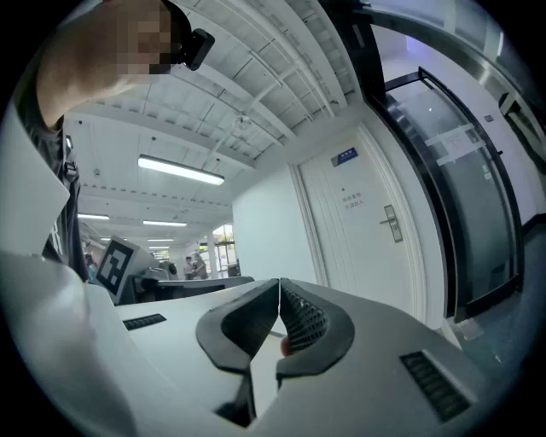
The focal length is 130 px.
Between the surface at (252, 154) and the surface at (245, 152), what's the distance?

Approximately 0.15 meters

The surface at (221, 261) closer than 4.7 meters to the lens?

Yes

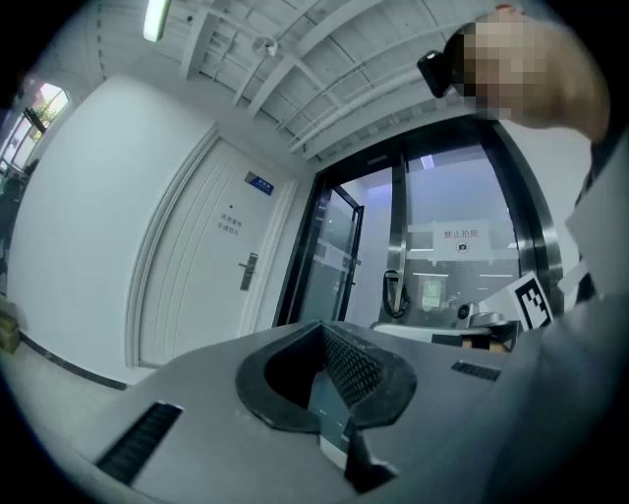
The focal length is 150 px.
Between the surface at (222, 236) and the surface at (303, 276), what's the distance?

Approximately 0.79 meters

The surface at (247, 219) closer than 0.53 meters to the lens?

No

